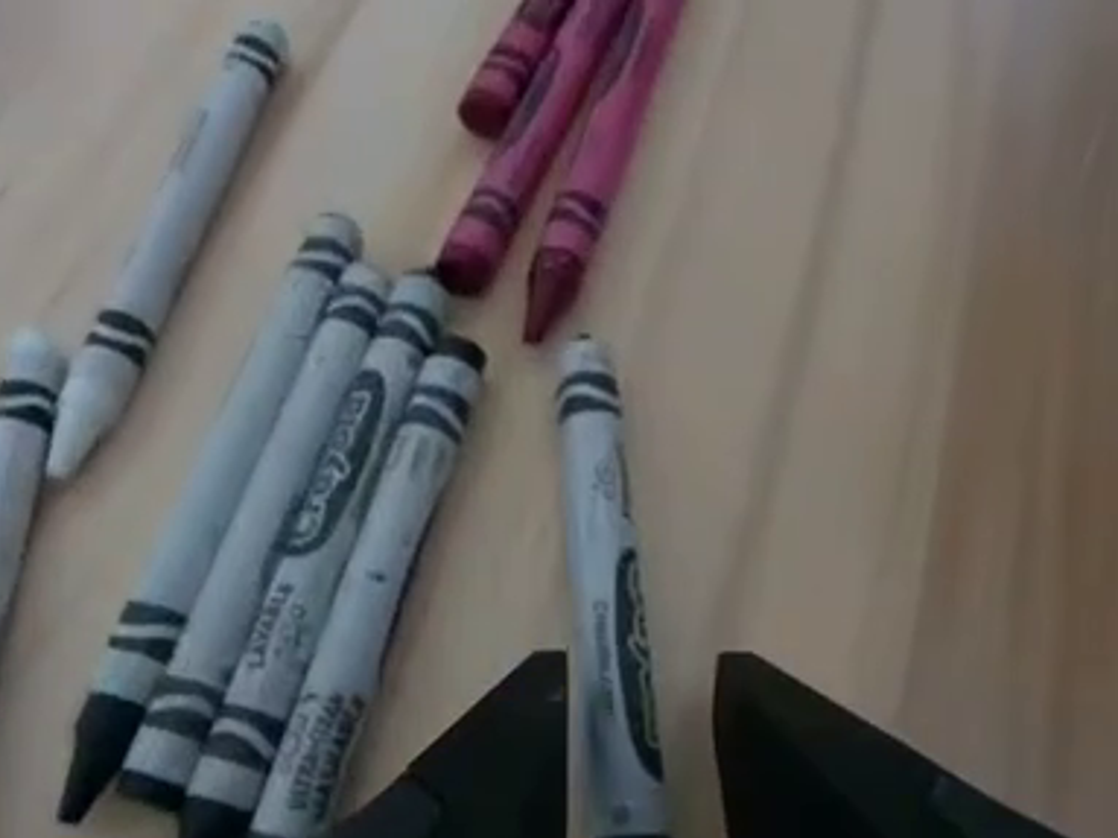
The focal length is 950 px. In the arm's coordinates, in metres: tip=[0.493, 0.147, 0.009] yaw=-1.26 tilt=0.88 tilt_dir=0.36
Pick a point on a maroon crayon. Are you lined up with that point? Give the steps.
Maroon crayon: pixel (640, 48)
Spot straight below the gripper: (660, 701)
Gap right in the picture ≈ 0.002 m
Gap up in the picture ≈ 0.114 m
Picture right, in the arm's axes = (cos(yaw), sin(yaw)) = (cos(-1.26), sin(-1.26)) = (0.306, -0.952)
Picture up, in the arm's axes = (-sin(yaw), cos(yaw)) = (0.952, 0.306)
Move = gap right × picture right + gap up × picture up = 0.002 × (0.306, -0.952) + 0.114 × (0.952, 0.306) = (0.109, 0.033) m
Target = tip + move = (0.493, 0.147) + (0.109, 0.033) = (0.602, 0.180) m
Length of the move = √(0.109² + 0.033²) = 0.114 m
Lined up (within 0.02 m)? 0.114 ≥ 0.02, so no
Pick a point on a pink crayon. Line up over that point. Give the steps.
Pink crayon: pixel (497, 86)
Spot straight below the gripper: (660, 701)
Gap right in the picture ≈ -0.022 m
Gap up in the picture ≈ 0.102 m
Picture right, in the arm's axes = (cos(yaw), sin(yaw)) = (cos(-1.26), sin(-1.26)) = (0.306, -0.952)
Picture up, in the arm's axes = (-sin(yaw), cos(yaw)) = (0.952, 0.306)
Move = gap right × picture right + gap up × picture up = -0.022 × (0.306, -0.952) + 0.102 × (0.952, 0.306) = (0.090, 0.052) m
Target = tip + move = (0.493, 0.147) + (0.090, 0.052) = (0.583, 0.199) m
Length of the move = √(0.090² + 0.052²) = 0.104 m
Already lined up (within 0.02 m)? 0.104 ≥ 0.02, so no
